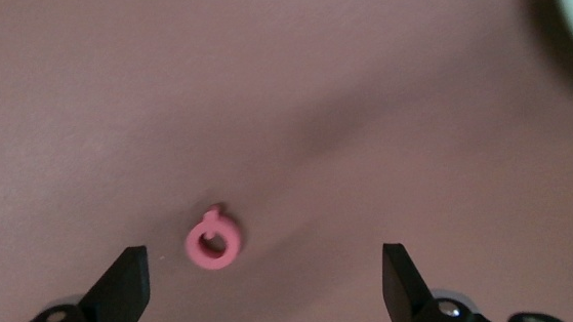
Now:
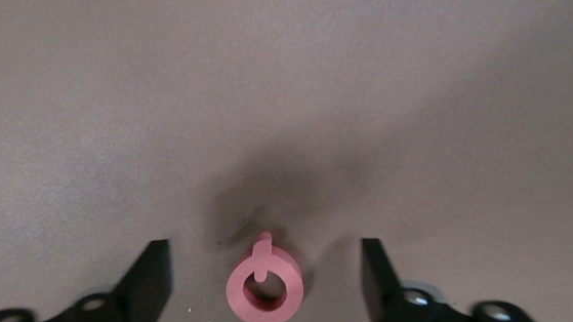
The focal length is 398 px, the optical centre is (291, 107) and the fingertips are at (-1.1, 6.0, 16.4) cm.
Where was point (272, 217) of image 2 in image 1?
[218, 195]
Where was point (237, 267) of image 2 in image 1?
[193, 229]
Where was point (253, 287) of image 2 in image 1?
[204, 242]
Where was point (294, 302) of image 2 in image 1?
[234, 251]
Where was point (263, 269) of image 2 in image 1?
[212, 230]
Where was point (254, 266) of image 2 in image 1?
[205, 228]
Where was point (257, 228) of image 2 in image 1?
[208, 202]
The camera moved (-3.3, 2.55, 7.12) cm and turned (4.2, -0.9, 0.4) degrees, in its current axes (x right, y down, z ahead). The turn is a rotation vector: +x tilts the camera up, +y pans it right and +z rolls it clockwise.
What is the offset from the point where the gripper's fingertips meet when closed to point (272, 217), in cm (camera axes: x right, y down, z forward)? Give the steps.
In image 1: (218, 195)
Lens distortion: small
With the camera's turn undone = (218, 195) rotated by (-4.2, 0.9, -0.4) degrees = (224, 226)
Disparity in x = 224 - 272 = -48 px
Pixels from centre = 224 - 291 = -67 px
Depth = (focal length · move right - pixels from centre · move ahead) / disparity = (398 · (-3.3) - (-67) · 7.12) / (-48) = (-1313.4 - (-477.04)) / (-48) = -836.36 / (-48) = 17.4 cm
Right of the camera = (x - centre x) · depth / focal length = (272 - 291) · 17.4 / 398 = -0.8 cm
Down from the camera = (y - centre y) · depth / focal length = (217 - 107) · 17.4 / 398 = 4.8 cm
From the fingertips = (right, down, depth) - fingertips = (-0.8, 4.8, 17.4) - (-1.1, 6.0, 16.4) = (0.3, -1.2, 1.0) cm
Would the fingertips close on that exact spot? maybe
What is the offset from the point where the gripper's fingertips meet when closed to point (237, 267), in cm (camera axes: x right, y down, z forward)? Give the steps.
In image 1: (193, 229)
Lens distortion: small
With the camera's turn undone = (193, 229) rotated by (-4.2, 0.9, -0.4) degrees = (198, 262)
Disparity in x = 198 - 237 = -39 px
Pixels from centre = 198 - 291 = -93 px
Depth = (focal length · move right - pixels from centre · move ahead) / disparity = (398 · (-3.3) - (-93) · 7.12) / (-39) = (-1313.4 - (-662.16)) / (-39) = -651.24 / (-39) = 16.7 cm
Right of the camera = (x - centre x) · depth / focal length = (237 - 291) · 16.7 / 398 = -2.3 cm
Down from the camera = (y - centre y) · depth / focal length = (267 - 107) · 16.7 / 398 = 6.7 cm
From the fingertips = (right, down, depth) - fingertips = (-2.3, 6.7, 16.7) - (-1.1, 6.0, 16.4) = (-1.2, 0.7, 0.3) cm
Would the fingertips close on that exact spot? yes
